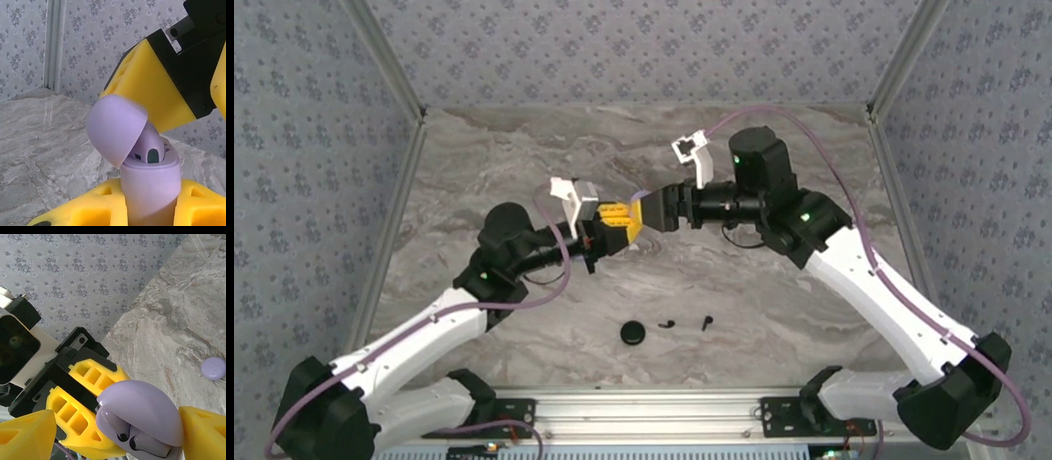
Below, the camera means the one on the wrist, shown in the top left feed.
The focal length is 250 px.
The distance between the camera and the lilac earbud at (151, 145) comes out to 3.0 in.
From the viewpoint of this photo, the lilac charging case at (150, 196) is 2.9 in away.
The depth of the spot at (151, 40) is 5.5 in.
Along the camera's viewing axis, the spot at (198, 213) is 2.6 in out.
